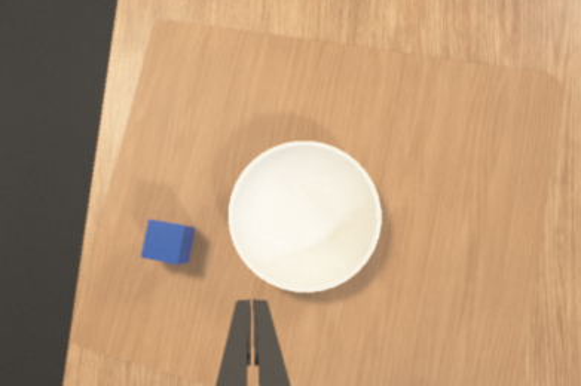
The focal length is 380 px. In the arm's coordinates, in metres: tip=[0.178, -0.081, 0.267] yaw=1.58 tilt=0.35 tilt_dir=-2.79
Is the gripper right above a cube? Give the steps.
Cube: at (168, 242)
Where the gripper would land: (278, 269)
Gap right in the image ~ -0.089 m
Gap up in the image ~ 0.024 m
Image right, in the arm's axes = (cos(yaw), sin(yaw)) = (cos(1.58), sin(1.58)) = (-0.009, 1.000)
Image up, in the arm's axes = (-sin(yaw), cos(yaw)) = (-1.000, -0.009)
Move = gap right * image right + gap up * image up = -0.089 * (-0.009, 1.000) + 0.024 * (-1.000, -0.009) = (-0.023, -0.089) m
Goal = tip + move = (0.178, -0.081) + (-0.023, -0.089) = (0.155, -0.170) m
Distance to move = sqrt((-0.023)**2 + (-0.089)**2) = 0.092 m
Lined up (within 0.02 m)? 0.092 >= 0.02, so no
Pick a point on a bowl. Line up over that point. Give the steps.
Bowl: at (305, 216)
Where the gripper would land: (278, 269)
Gap right in the image ~ 0.024 m
Gap up in the image ~ 0.045 m
Image right, in the arm's axes = (cos(yaw), sin(yaw)) = (cos(1.58), sin(1.58)) = (-0.009, 1.000)
Image up, in the arm's axes = (-sin(yaw), cos(yaw)) = (-1.000, -0.009)
Move = gap right * image right + gap up * image up = 0.024 * (-0.009, 1.000) + 0.045 * (-1.000, -0.009) = (-0.045, 0.024) m
Goal = tip + move = (0.178, -0.081) + (-0.045, 0.024) = (0.133, -0.057) m
Distance to move = sqrt((-0.045)**2 + 0.024**2) = 0.051 m
Lined up to begin with (within 0.02 m)? 0.051 >= 0.02, so no
